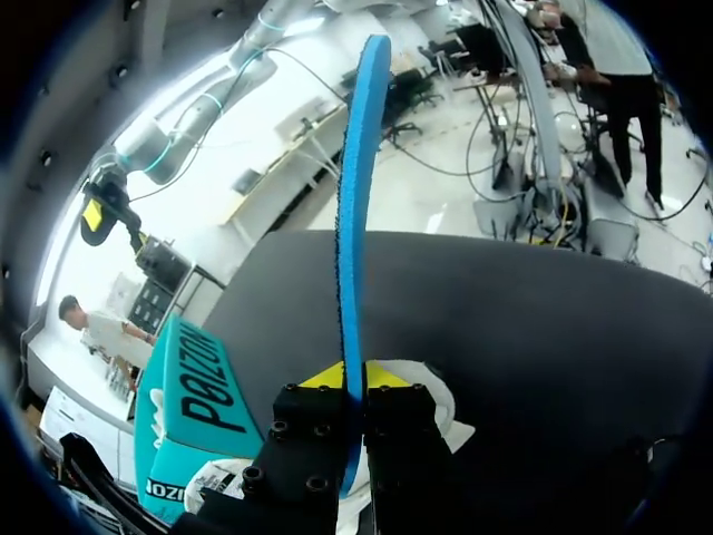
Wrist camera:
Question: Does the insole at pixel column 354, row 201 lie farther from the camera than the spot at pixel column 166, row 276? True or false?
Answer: False

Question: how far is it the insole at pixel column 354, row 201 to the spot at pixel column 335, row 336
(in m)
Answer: 0.27 metres

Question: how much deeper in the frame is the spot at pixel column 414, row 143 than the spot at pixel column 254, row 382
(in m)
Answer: 2.04 metres

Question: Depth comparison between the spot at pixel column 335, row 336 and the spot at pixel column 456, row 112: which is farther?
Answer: The spot at pixel column 456, row 112

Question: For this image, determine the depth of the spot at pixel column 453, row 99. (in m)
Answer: 2.73 metres

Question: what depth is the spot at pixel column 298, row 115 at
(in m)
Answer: 2.79 metres

